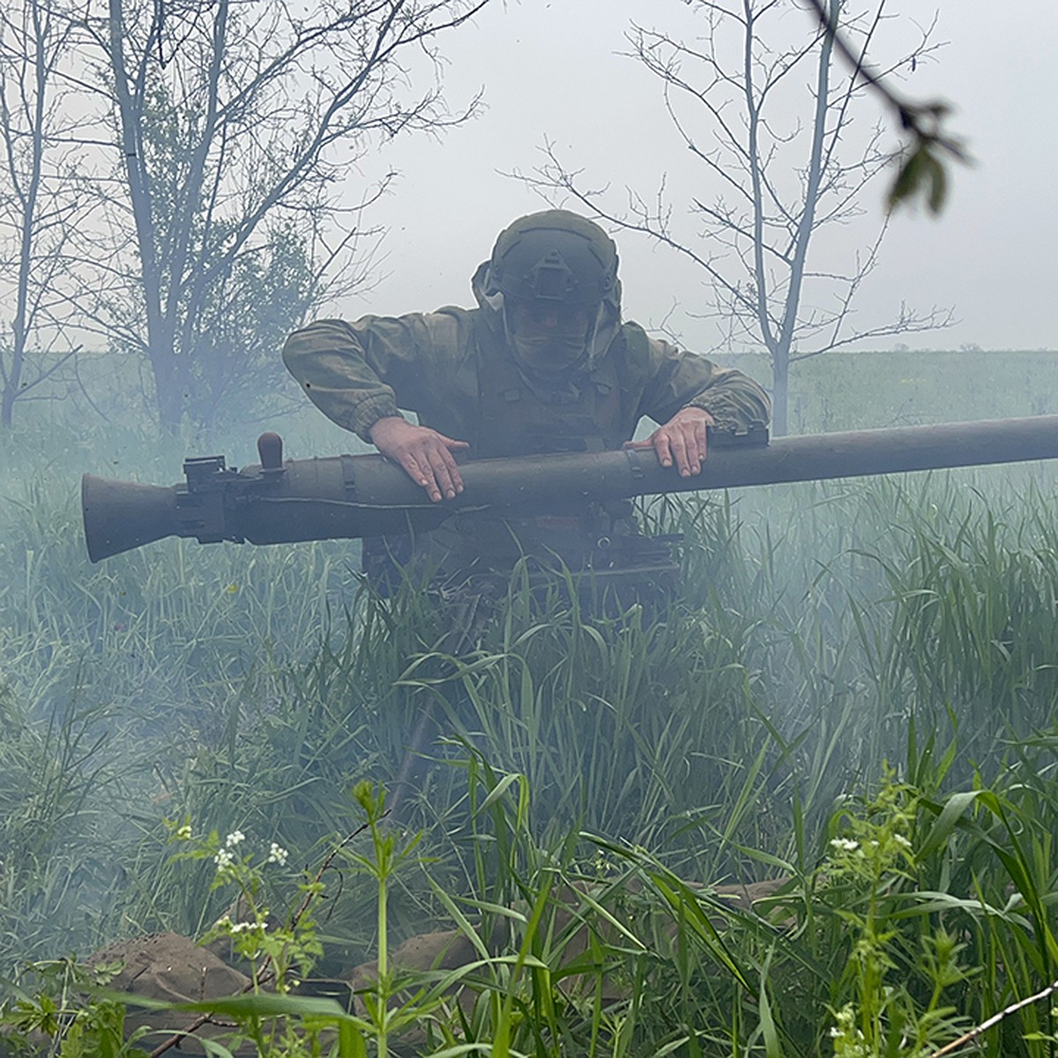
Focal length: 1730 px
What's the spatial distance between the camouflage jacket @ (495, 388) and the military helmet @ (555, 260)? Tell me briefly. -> Straight line: 31 cm.
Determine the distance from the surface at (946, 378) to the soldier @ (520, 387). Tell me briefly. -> I'd say 88 cm.
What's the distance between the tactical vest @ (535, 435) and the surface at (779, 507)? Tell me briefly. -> It comes to 73 cm.
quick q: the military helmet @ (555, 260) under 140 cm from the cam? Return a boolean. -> false
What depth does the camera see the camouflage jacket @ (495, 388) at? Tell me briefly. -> Depth: 346 cm.
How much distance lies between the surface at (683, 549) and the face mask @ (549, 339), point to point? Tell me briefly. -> Approximately 50 cm.
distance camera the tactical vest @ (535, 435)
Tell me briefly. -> Maybe 335 cm.
